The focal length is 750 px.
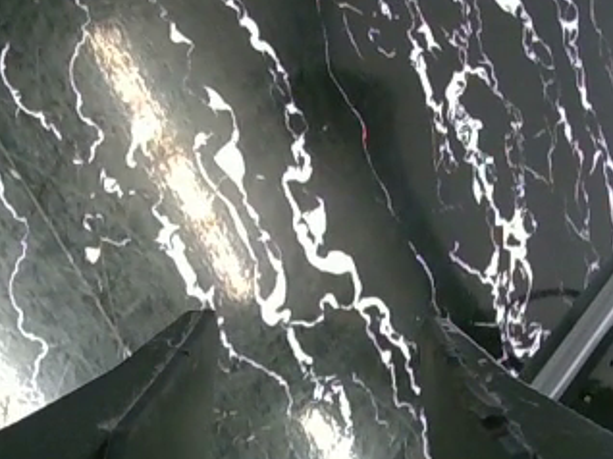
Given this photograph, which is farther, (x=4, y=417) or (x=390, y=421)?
(x=390, y=421)

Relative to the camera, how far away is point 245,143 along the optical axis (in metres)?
0.36

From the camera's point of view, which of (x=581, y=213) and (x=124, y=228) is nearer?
(x=124, y=228)

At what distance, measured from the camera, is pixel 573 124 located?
55.5cm

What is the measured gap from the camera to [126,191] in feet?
1.06

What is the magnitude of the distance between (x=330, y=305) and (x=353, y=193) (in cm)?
6.2

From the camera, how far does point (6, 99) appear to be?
288mm

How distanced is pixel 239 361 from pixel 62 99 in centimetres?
14.9

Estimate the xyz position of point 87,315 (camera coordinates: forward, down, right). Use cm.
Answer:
(31.5, 3.6, -9.1)

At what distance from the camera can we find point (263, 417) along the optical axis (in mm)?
381

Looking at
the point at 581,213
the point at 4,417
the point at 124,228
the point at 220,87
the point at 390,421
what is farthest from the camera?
the point at 581,213

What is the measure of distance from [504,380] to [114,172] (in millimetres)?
245

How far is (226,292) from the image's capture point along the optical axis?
361 mm

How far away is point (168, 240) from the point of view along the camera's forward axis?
339 mm

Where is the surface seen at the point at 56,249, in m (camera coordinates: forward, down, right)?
(0.305, 0.008, -0.101)

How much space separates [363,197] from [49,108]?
180 millimetres

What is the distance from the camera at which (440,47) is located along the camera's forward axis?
17.70 inches

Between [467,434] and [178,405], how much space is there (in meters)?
0.04

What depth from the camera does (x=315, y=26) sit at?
385mm

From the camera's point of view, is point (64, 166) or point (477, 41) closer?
point (64, 166)

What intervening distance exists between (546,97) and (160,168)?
0.31m

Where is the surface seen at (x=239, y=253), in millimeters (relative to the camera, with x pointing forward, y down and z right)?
(365, 12, -32)

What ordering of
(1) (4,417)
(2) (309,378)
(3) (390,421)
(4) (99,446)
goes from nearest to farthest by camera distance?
(4) (99,446) < (1) (4,417) < (2) (309,378) < (3) (390,421)
